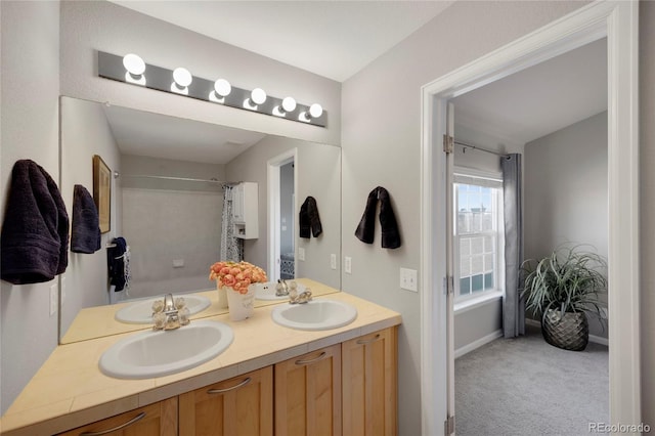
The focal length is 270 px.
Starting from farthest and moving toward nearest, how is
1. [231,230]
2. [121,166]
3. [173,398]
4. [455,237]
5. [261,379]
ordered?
[455,237] > [231,230] > [121,166] > [261,379] > [173,398]

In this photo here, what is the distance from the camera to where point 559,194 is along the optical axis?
343cm

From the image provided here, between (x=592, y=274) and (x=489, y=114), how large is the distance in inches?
81.2

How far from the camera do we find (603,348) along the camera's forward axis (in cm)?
300

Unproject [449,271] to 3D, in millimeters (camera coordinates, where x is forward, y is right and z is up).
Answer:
(1508, 680, -299)

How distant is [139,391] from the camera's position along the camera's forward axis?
0.88 metres

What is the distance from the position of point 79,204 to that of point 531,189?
4597 millimetres

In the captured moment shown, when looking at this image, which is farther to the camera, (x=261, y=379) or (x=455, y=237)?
(x=455, y=237)

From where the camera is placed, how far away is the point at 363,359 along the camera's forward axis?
4.74 feet

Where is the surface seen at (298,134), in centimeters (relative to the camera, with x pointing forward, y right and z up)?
(191, -21, 59)

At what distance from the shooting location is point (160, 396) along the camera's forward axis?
914 mm

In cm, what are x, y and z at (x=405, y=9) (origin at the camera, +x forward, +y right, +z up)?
(138, 40, 106)

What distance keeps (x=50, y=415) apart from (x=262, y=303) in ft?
3.39

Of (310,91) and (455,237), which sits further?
(455,237)

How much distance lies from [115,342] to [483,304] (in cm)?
333

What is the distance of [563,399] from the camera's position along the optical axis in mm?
2158

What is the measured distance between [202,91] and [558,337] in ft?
13.3

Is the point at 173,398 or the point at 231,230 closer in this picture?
the point at 173,398

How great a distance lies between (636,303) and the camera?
807mm

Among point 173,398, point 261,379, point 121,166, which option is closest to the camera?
point 173,398

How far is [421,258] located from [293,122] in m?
1.22

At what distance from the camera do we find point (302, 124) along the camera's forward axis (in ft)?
6.31

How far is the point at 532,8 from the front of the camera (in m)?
1.05
